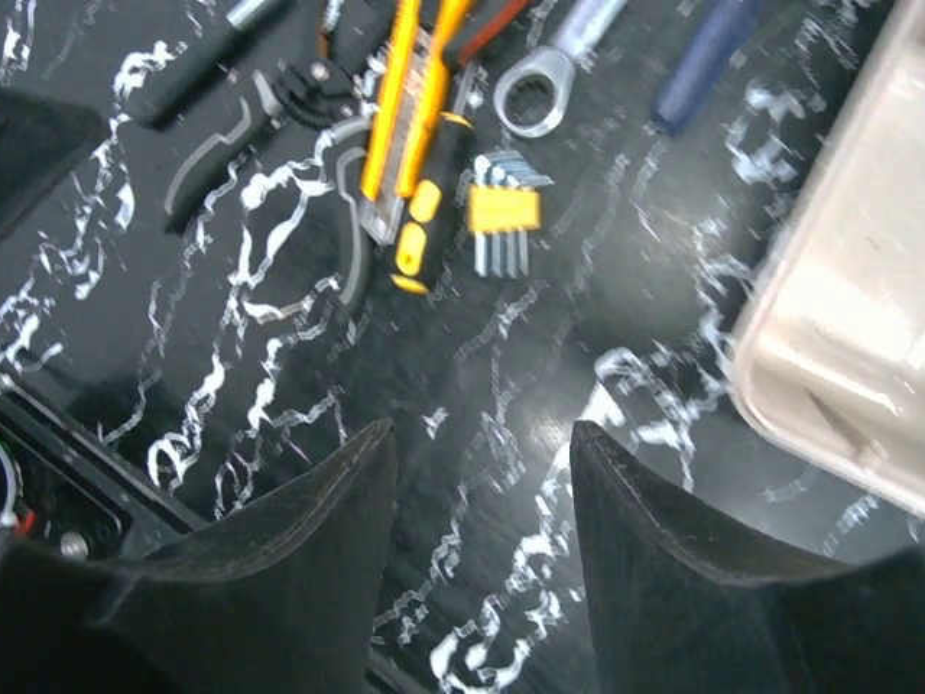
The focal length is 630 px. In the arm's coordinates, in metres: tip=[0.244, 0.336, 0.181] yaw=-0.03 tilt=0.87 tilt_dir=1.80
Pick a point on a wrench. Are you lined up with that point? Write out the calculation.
Wrench: at (554, 58)
Going straight down, the gripper lands at: (575, 378)
Gap right in the image ≈ -0.007 m
Gap up in the image ≈ 0.148 m
Image right, in the arm's axes = (cos(yaw), sin(yaw)) = (cos(-0.03), sin(-0.03)) = (1.000, -0.030)
Image up, in the arm's axes = (-sin(yaw), cos(yaw)) = (0.030, 1.000)
Move = gap right × image right + gap up × image up = -0.007 × (1.000, -0.030) + 0.148 × (0.030, 1.000) = (-0.003, 0.148) m
Goal = tip + move = (0.244, 0.336) + (-0.003, 0.148) = (0.241, 0.484) m
Length of the move = √((-0.003)² + 0.148²) = 0.148 m
Lined up (within 0.02 m)? 0.148 ≥ 0.02, so no
